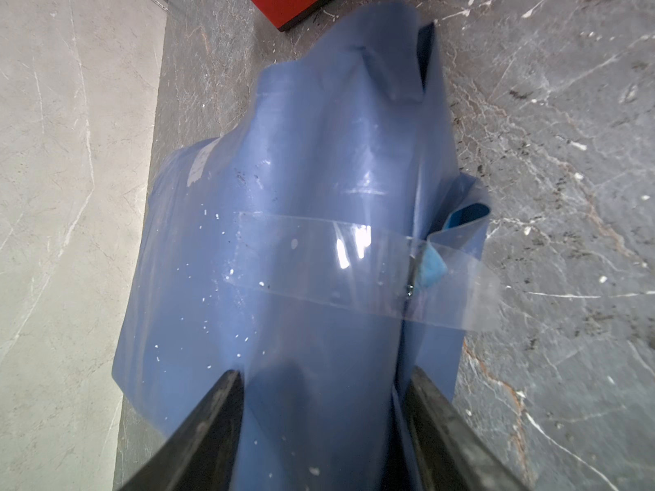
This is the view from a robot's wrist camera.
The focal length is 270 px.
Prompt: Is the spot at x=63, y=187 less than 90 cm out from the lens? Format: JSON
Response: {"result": true}

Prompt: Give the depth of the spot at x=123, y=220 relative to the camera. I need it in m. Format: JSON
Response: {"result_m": 0.42}

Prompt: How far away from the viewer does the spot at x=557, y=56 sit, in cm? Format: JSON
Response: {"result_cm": 12}

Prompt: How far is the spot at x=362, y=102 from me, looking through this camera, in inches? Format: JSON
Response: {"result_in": 3}

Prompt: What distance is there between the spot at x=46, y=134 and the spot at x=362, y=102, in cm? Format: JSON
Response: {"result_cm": 51}

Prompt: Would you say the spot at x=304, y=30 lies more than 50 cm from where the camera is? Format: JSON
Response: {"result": false}

